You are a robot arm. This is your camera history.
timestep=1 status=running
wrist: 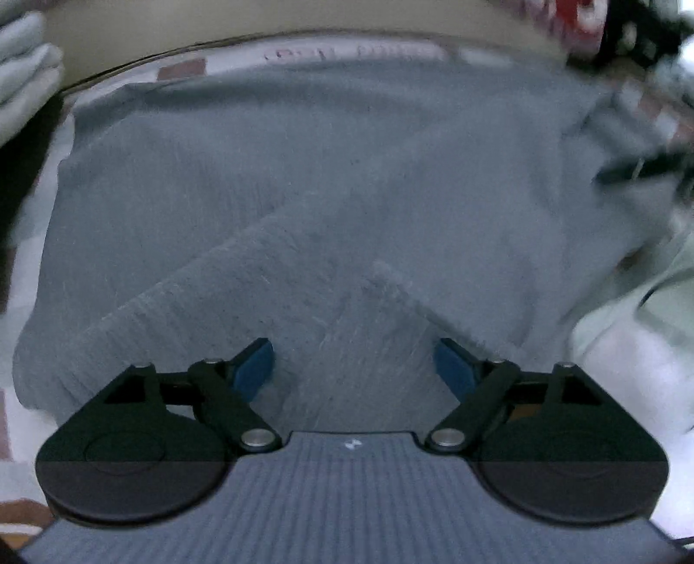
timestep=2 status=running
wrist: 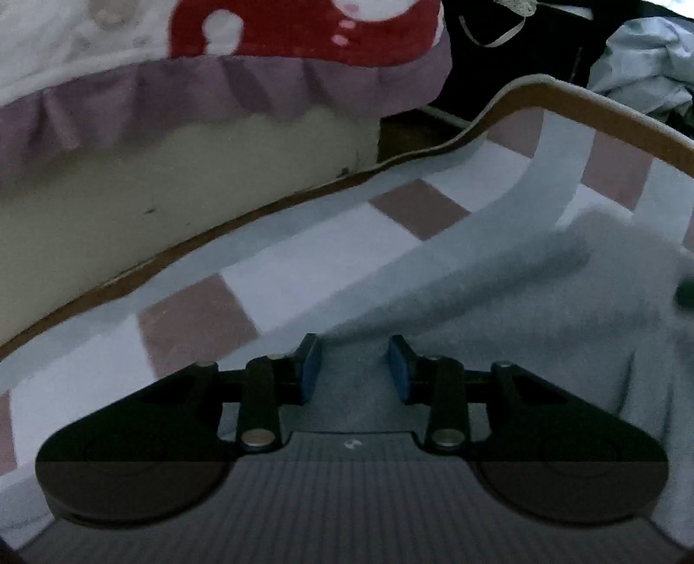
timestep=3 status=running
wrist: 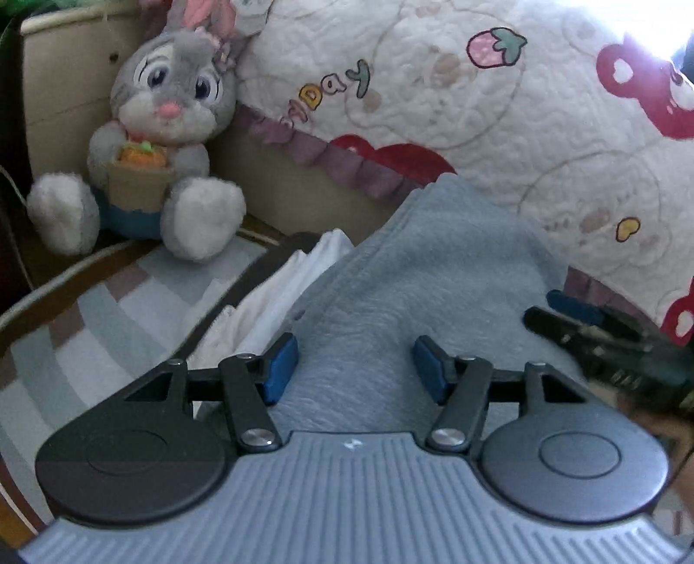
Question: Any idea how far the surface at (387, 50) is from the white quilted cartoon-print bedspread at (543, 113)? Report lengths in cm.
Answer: Roughly 20.6 cm.

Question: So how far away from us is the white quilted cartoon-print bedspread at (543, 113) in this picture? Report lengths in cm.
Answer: Roughly 29.7 cm.

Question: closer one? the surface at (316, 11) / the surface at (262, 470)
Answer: The surface at (262, 470).

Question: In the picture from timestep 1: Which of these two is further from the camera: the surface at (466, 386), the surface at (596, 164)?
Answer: The surface at (596, 164).

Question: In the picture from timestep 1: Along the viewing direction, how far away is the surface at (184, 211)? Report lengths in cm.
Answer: Roughly 22.6 cm.

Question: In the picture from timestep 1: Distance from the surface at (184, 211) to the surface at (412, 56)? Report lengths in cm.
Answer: Roughly 41.2 cm.

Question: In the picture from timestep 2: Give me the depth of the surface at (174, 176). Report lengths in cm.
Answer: Roughly 18.5 cm.

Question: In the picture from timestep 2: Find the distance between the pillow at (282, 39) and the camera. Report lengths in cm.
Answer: Roughly 16.3 cm.

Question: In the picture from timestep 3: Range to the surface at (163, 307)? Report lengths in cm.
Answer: Roughly 38.7 cm.

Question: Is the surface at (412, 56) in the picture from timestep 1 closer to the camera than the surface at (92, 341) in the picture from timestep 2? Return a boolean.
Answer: False

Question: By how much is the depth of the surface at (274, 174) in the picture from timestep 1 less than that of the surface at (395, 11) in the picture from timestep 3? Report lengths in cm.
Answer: 7.1 cm.

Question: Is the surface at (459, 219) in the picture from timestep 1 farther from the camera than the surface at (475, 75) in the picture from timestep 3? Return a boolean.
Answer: False

